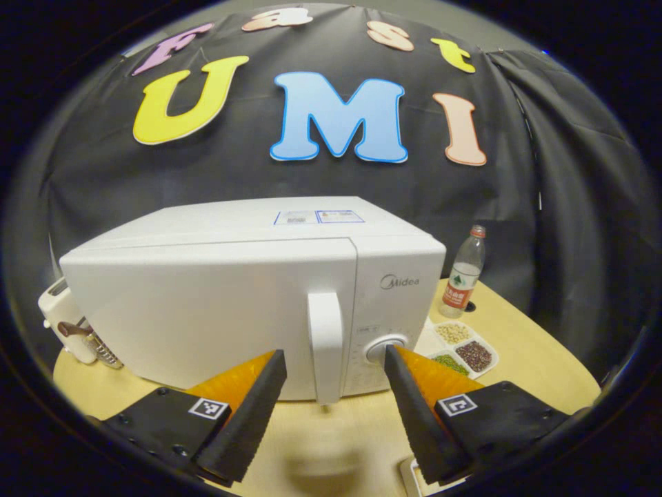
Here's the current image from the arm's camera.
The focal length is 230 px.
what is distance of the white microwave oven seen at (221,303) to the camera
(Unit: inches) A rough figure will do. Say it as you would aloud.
six inches
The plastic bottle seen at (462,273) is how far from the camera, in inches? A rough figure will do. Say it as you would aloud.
fifteen inches
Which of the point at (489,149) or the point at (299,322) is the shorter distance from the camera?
the point at (299,322)
